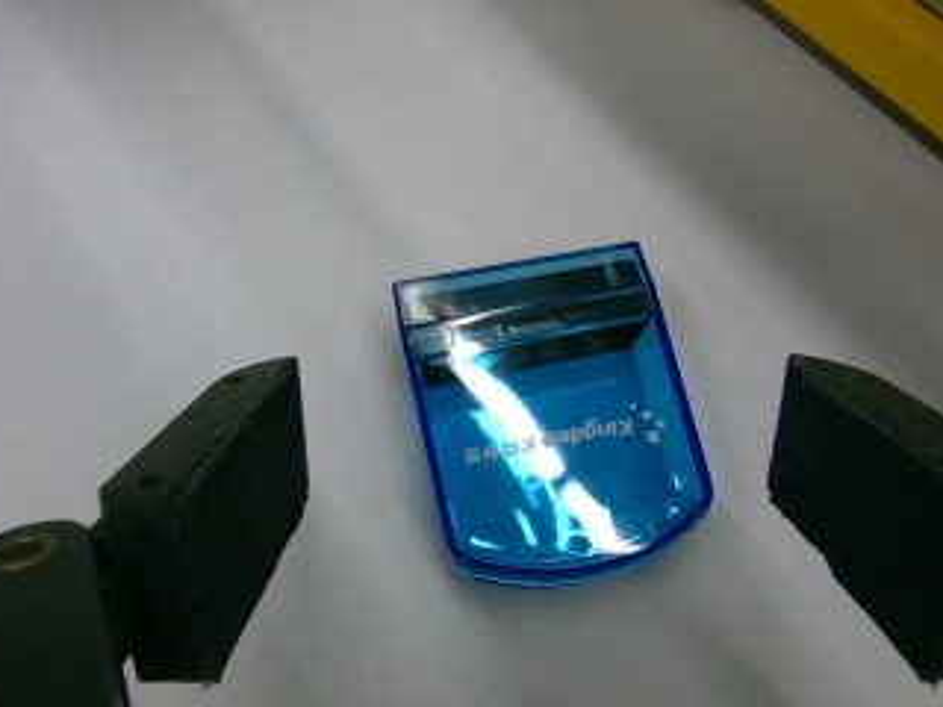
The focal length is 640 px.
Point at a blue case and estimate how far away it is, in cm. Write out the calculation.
Location: (543, 416)
Edges: (521, 259), (593, 575)
Apparent span = sqrt((593 - 521)**2 + (575 - 259)**2) = 324 px
True span ~ 5.9 cm
Depth = focal length * true span / apparent span = 640 * 5.9 / 324 = 11.7 cm
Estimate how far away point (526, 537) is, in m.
0.108
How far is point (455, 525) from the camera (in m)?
0.109
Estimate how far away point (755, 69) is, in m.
0.172
